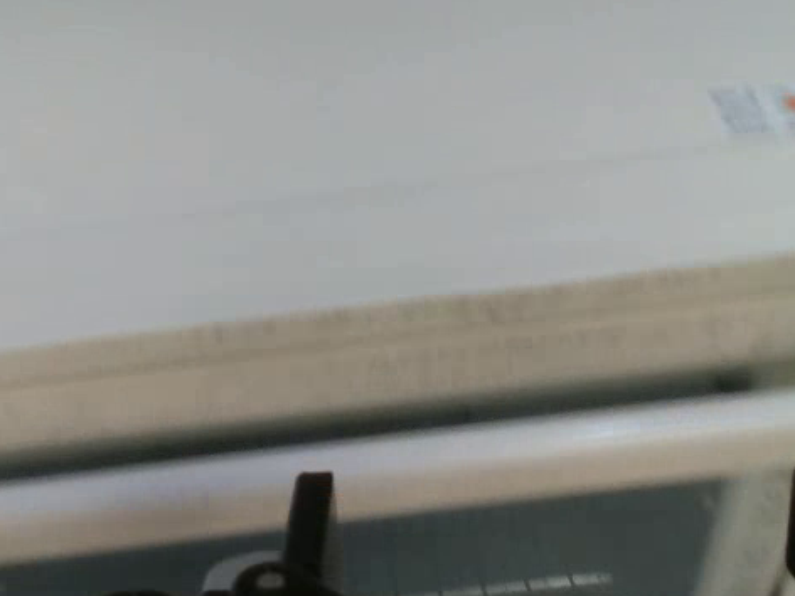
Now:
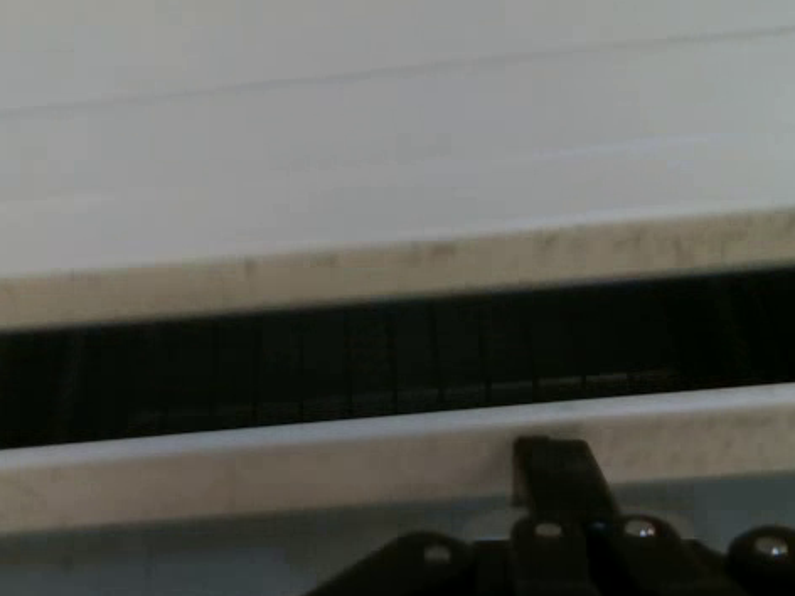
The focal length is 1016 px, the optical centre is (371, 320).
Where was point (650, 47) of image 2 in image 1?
[479, 178]
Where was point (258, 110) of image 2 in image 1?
[219, 226]
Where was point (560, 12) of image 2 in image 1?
[421, 155]
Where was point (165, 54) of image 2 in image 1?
[155, 189]
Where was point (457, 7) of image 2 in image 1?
[353, 152]
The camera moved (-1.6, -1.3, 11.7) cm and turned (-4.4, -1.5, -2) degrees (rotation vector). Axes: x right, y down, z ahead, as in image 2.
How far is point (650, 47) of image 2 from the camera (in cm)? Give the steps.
In image 1: (479, 178)
Lens distortion: small
Without the rotation = (479, 178) rotated by (4.4, 1.5, 2) degrees = (514, 101)
Disparity in x = 514 - 650 = -136 px
Pixels from centre = 514 - 371 = 143 px
Depth = (focal length * move right - pixels from centre * move ahead) / disparity = (1016 * (-1.6) - 143 * 11.7) / (-136) = (-1625.6 - 1673.1) / (-136) = -3298.7 / (-136) = 24.3 cm
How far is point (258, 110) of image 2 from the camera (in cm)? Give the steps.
In image 1: (219, 226)
Lens distortion: small
Without the rotation = (219, 226) rotated by (4.4, 1.5, 2) degrees = (249, 142)
Disparity in y = 142 - 110 = 32 px
Pixels from centre = 142 - 320 = -178 px
Depth = (focal length * move down - pixels from centre * move ahead) / disparity = (1016 * (-1.3) - (-178) * 11.7) / 32 = (-1320.8 - (-2082.6)) / 32 = 761.8 / 32 = 23.8 cm
